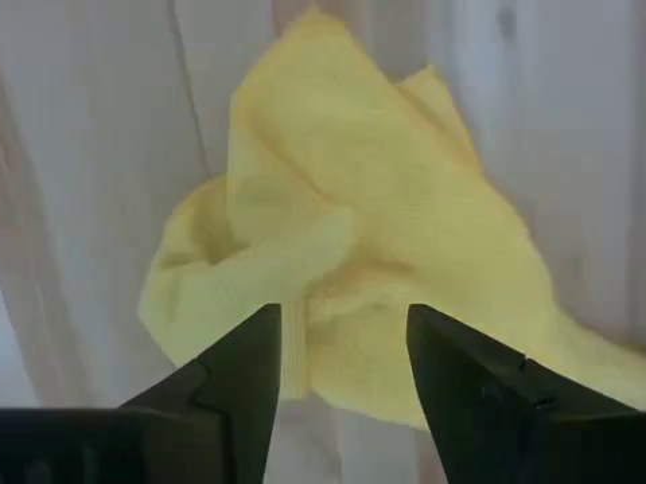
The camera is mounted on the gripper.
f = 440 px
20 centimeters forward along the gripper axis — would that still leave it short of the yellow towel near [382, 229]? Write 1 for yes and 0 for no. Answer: 0
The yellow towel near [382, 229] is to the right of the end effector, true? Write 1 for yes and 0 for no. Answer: 1
